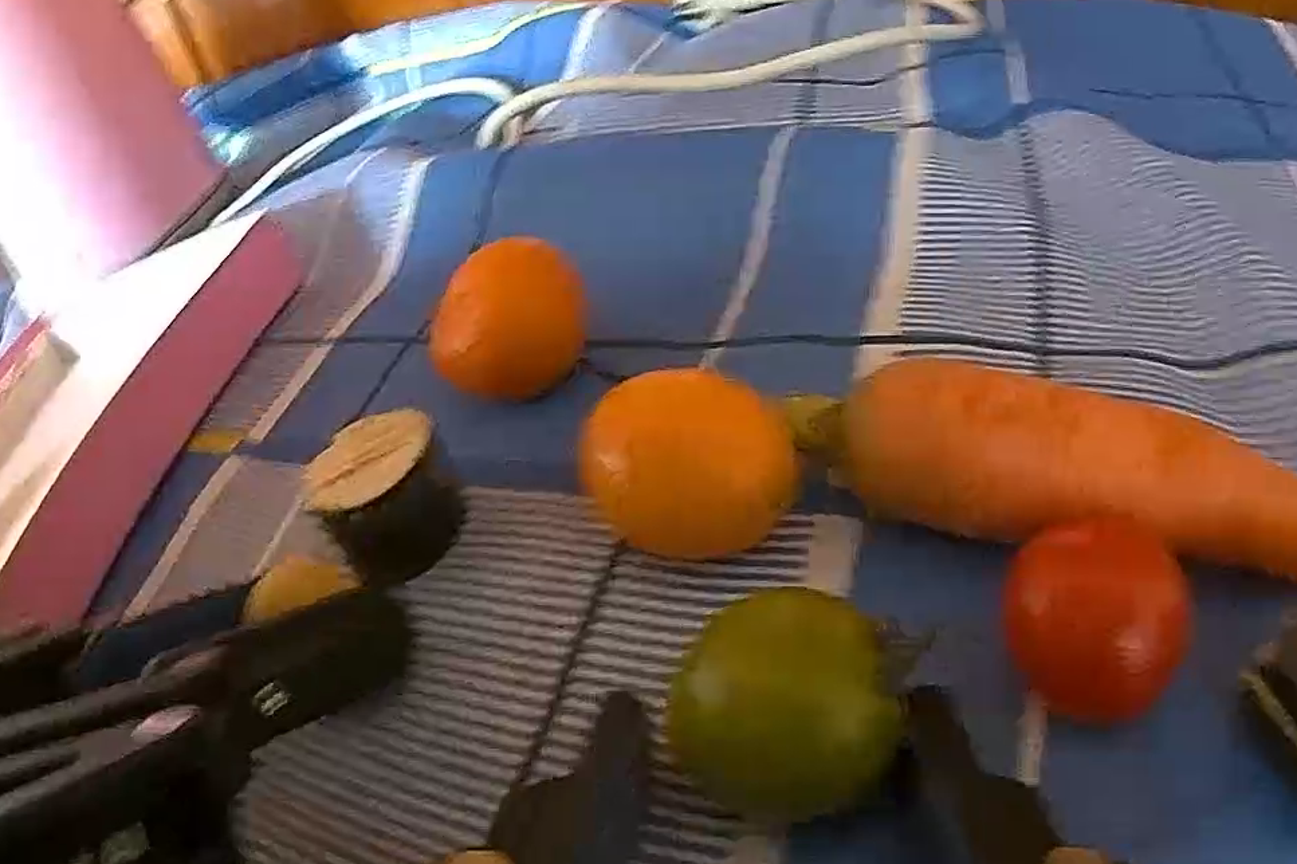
Query: Is the carrot sitting left or right of the green fruit at [787, 703] in the photo?
Result: right
Query: Which side is the green fruit at [787, 703] on compared to the red tomato at [1097, 616] in the image, right or left?
Result: left
Query: From the red tomato at [1097, 616], which vertical direction in the image leads to the carrot? Say up or down.
Result: up
Query: In the image, does the green fruit at [787, 703] appear up or down from the carrot?
Result: down
Query: Is the 1.6 centimetres finger gap wide enough to fit the green fruit at [787, 703]? Return a boolean.
Result: false
